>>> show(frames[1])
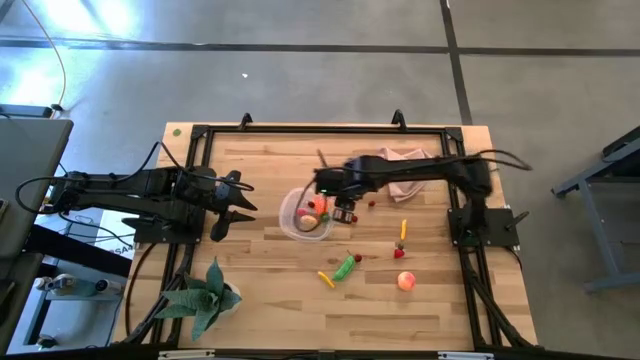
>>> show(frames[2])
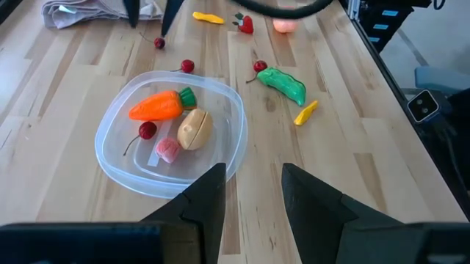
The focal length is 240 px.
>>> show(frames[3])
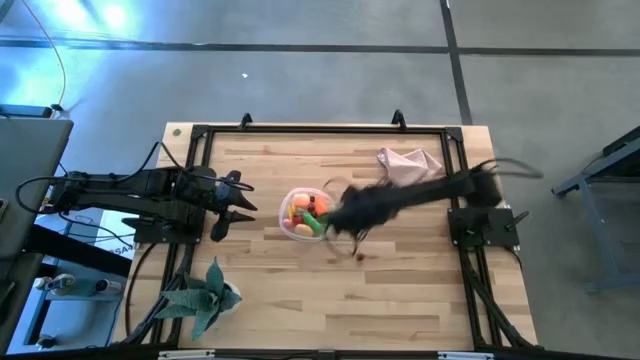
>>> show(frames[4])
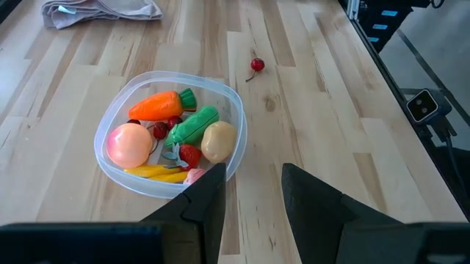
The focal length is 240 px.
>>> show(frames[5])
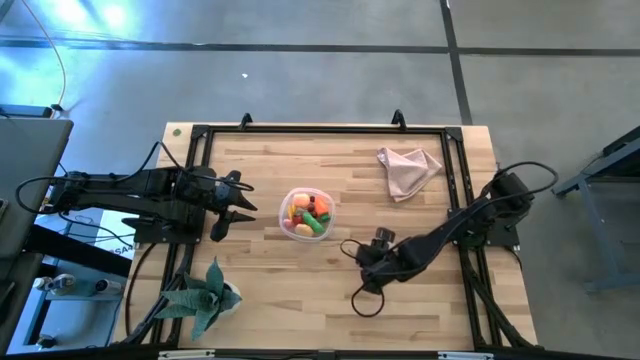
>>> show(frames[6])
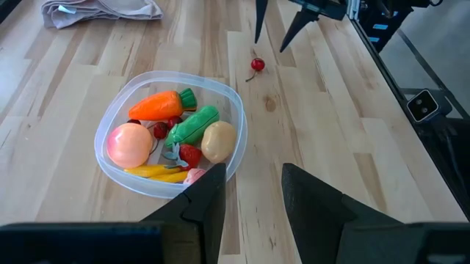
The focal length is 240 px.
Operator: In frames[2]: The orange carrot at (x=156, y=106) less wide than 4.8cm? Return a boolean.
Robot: true
